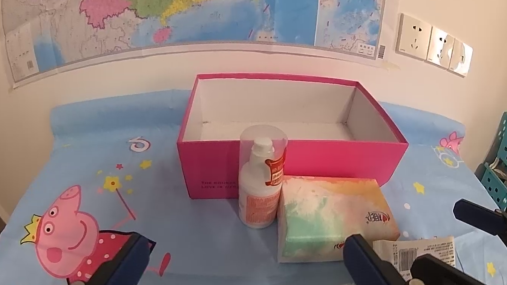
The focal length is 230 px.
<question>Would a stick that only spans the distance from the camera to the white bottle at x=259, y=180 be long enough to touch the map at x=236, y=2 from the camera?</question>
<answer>No</answer>
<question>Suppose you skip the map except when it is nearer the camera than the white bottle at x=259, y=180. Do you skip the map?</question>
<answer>Yes</answer>
